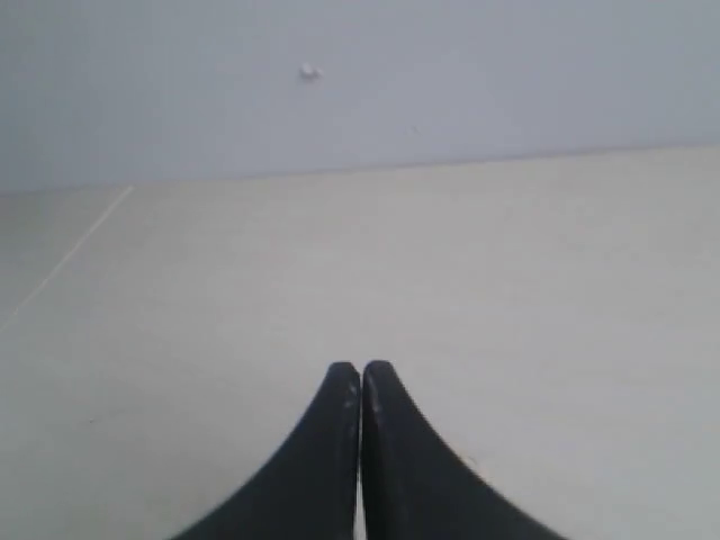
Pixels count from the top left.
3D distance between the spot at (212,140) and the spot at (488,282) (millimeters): 425
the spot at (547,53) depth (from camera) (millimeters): 399
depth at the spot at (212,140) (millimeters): 709
